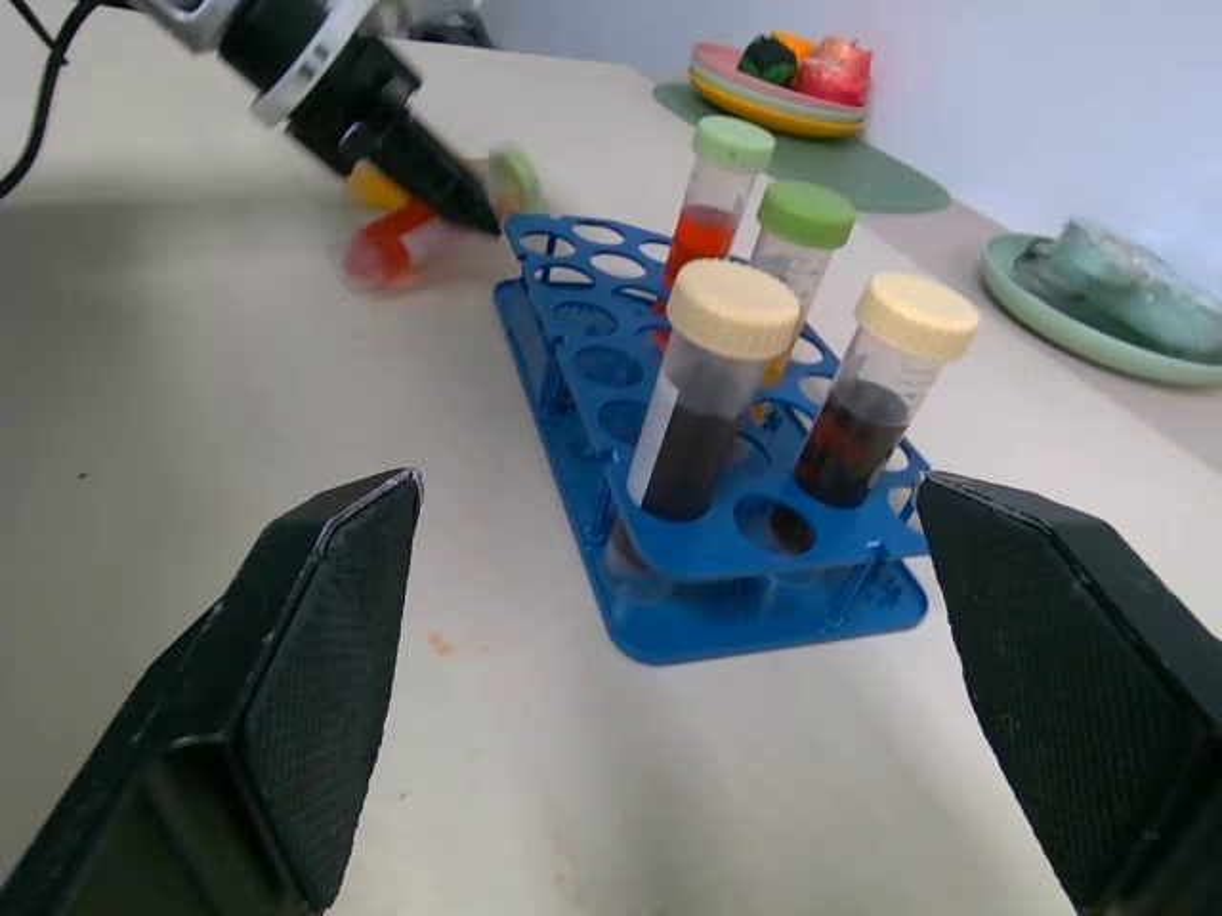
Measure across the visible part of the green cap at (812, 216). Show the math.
True size: about 3.3 cm
Edge pixels: (762, 199), (850, 229)
Size in pixels = sqrt((850 - 762)^2 + (229 - 199)^2) = 93 px
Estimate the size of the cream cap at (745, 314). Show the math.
True size: about 3.3 cm
Edge pixels: (672, 288), (793, 332)
Size in pixels = sqrt((793 - 672)^2 + (332 - 288)^2) = 129 px
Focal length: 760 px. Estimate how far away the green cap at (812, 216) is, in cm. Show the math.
Distance from the camera = focal length * true size / size in pixels = 760 * 3.3 / 93 = 27.0 cm
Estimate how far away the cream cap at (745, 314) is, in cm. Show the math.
Distance from the camera = focal length * true size / size in pixels = 760 * 3.3 / 129 = 19.4 cm
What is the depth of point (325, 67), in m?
0.31
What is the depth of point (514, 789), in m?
0.20
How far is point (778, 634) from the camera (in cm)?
25.4
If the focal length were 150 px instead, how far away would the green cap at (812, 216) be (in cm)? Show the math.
Distance from the camera = focal length * true size / size in pixels = 150 * 3.3 / 93 = 5.3 cm
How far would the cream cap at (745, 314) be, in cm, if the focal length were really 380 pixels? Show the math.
Distance from the camera = focal length * true size / size in pixels = 380 * 3.3 / 129 = 9.7 cm
